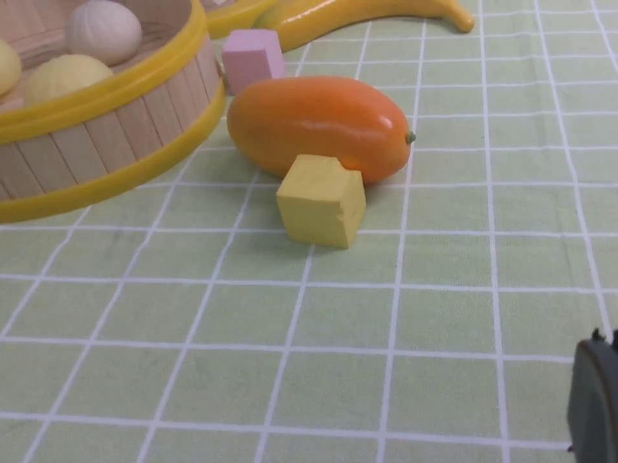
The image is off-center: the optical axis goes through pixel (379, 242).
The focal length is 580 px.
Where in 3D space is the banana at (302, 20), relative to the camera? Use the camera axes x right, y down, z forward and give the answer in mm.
(-63, -183, 482)
